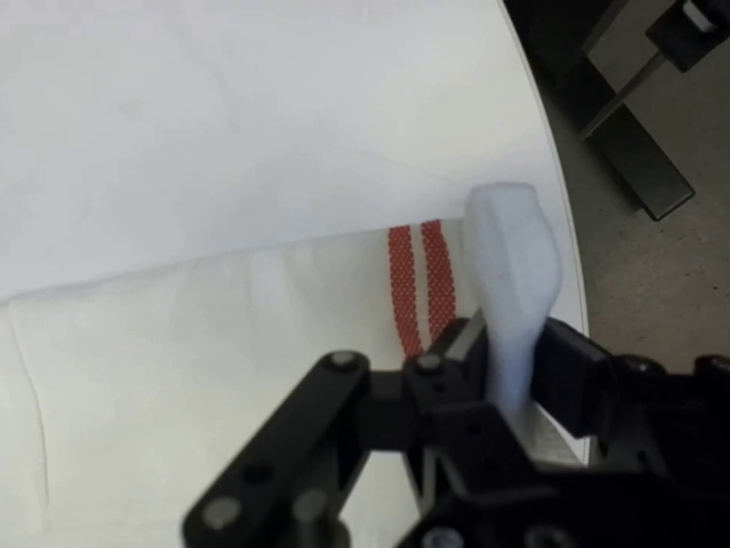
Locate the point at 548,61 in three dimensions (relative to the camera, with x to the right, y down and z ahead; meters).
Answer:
(0.304, -0.352, 0.906)

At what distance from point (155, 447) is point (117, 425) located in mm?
24

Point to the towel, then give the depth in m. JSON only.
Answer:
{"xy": [163, 380], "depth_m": 0.295}

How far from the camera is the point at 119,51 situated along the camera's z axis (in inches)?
11.26

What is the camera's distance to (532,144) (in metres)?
0.243

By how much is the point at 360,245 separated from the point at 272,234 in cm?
4.4

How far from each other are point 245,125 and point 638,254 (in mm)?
899

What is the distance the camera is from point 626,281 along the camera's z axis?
991 mm

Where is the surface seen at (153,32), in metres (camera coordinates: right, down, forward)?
(-0.103, -0.118, 0.281)

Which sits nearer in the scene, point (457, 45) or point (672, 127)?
point (457, 45)

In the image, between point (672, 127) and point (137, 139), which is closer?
point (137, 139)

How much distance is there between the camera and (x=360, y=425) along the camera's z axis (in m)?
0.124

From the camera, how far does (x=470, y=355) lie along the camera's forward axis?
13.6 cm

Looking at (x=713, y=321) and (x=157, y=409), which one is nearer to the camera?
(x=157, y=409)

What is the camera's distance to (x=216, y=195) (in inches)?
11.03

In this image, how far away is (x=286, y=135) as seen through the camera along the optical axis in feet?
0.885

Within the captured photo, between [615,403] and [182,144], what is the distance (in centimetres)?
23.9

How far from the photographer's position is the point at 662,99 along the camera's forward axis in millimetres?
945
